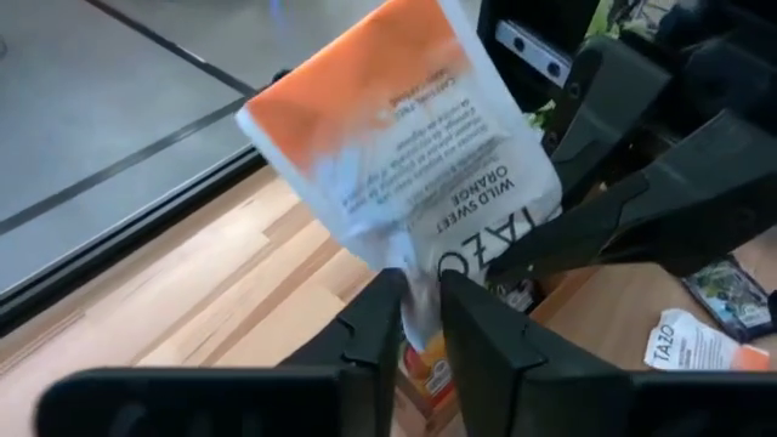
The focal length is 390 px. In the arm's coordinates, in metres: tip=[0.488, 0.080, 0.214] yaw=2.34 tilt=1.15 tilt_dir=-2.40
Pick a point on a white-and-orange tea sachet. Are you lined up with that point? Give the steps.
White-and-orange tea sachet: at (407, 170)
Going straight down, the gripper lands at: (427, 290)
Offset right in the picture ≈ -0.007 m
Offset up in the picture ≈ 0.018 m
Picture right, in the arm's axes = (cos(yaw), sin(yaw)) = (cos(2.34), sin(2.34)) = (-0.696, 0.718)
Picture up, in the arm's axes = (-sin(yaw), cos(yaw)) = (-0.718, -0.696)
Move = offset right × picture right + offset up × picture up = -0.007 × (-0.696, 0.718) + 0.018 × (-0.718, -0.696) = (-0.008, -0.018) m
Target = tip + move = (0.488, 0.080) + (-0.008, -0.018) = (0.480, 0.062) m
Length of the move = √((-0.008)² + (-0.018)²) = 0.01970 m
Lined up (within 0.02 m)? 0.01970 < 0.02, so yes
